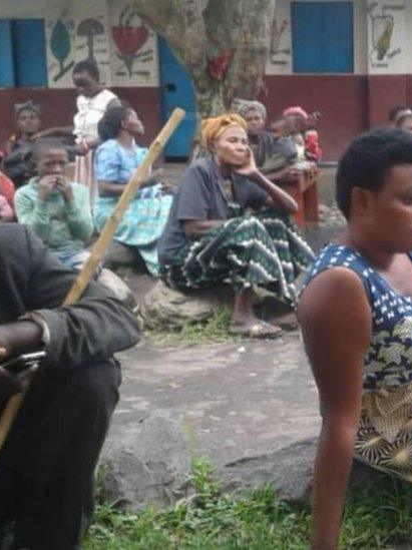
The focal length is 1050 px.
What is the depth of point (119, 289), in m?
7.016
